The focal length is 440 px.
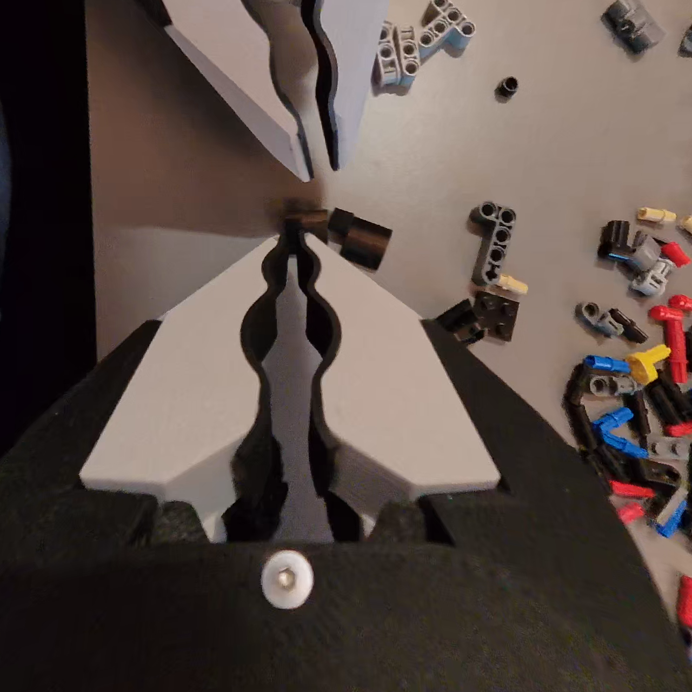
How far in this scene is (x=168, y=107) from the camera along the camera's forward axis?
0.152m

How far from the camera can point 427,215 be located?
6.82 inches

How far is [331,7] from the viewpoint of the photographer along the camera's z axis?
10.2 centimetres

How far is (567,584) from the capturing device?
62 millimetres

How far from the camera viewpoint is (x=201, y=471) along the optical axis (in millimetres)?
66

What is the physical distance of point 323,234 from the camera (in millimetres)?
163

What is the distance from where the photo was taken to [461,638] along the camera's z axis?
5.3 cm

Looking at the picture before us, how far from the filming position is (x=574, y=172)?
0.603ft

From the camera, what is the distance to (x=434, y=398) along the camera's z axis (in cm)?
8.2
